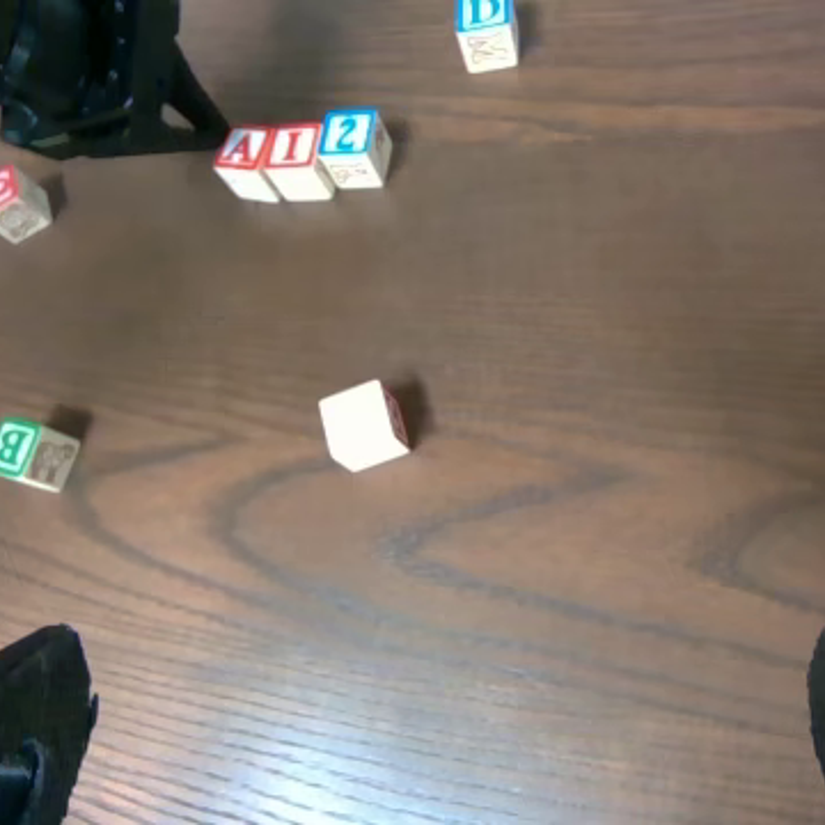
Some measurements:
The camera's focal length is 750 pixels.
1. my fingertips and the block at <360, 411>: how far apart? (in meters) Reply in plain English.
From the end effector fingertips to the block at <360, 411> it is 0.251 meters.
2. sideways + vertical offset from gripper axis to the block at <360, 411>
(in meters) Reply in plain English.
To center the block at <360, 411> on the tool axis, the gripper moves 0.037 meters left and 0.072 meters down.
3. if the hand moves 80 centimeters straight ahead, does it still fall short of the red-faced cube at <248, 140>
no
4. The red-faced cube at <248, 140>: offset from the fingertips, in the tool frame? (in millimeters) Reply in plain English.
In the end effector's own frame, reaching the red-faced cube at <248, 140> takes a move of 109 millimeters left, 35 millimeters up and 367 millimeters forward.
